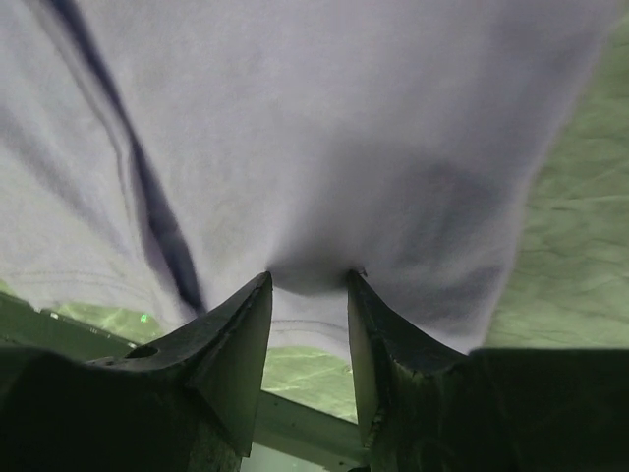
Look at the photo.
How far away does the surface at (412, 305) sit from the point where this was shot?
15.3 centimeters
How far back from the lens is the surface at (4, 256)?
19.3 centimeters
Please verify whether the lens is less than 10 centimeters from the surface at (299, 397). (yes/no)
no
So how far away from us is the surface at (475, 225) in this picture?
12.0 centimeters
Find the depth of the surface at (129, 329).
23.8 centimeters
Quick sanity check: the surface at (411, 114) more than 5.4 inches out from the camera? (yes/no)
no
